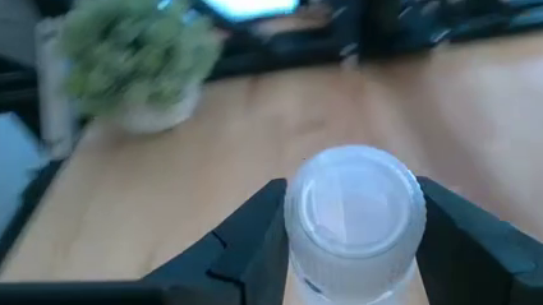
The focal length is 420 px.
**Compare the surface at (424, 225) with the surface at (155, 104): which one is closer to the camera? Answer in a sentence.**
I'd say the surface at (424, 225).

**depth of the surface at (116, 56)
Roughly is fine. Tell me briefly.**
About 36 cm from the camera.

**Could you estimate how far the surface at (58, 257) is from the camera? Roughly is fine. Answer in a sentence.**
The camera is 35 cm from the surface at (58, 257).

**Depth to the surface at (537, 26), please. Roughly is fine. Answer in a sentence.**
I'd say 46 cm.

**I'd like the distance from the camera to the surface at (322, 98). Roughly is fine. Answer in a sentence.**
It's 45 cm away.

**Is the gap between the camera and the surface at (360, 13) smaller than 20 cm? Reply YES or NO.**
NO

